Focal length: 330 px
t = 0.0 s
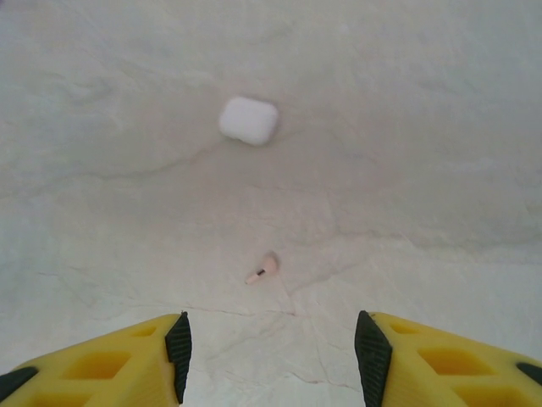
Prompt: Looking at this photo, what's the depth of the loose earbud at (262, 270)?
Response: Around 11.8 inches

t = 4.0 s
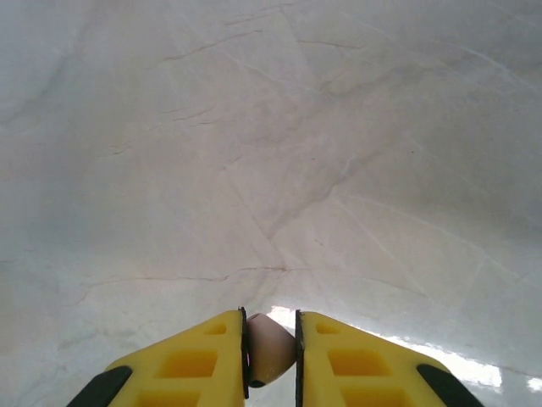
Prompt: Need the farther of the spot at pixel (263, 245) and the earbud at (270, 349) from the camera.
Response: The spot at pixel (263, 245)

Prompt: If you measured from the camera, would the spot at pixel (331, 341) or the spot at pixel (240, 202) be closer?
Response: The spot at pixel (331, 341)

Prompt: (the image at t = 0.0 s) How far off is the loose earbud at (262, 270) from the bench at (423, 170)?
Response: Around 6.6 inches

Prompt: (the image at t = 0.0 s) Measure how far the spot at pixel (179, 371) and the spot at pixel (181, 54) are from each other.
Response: Around 16.1 inches

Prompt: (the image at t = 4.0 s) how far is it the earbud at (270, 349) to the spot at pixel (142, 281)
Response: Around 5.9 inches

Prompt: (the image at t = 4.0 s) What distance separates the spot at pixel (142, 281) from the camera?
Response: Around 8.3 inches

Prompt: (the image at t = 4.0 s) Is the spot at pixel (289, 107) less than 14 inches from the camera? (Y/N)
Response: Y

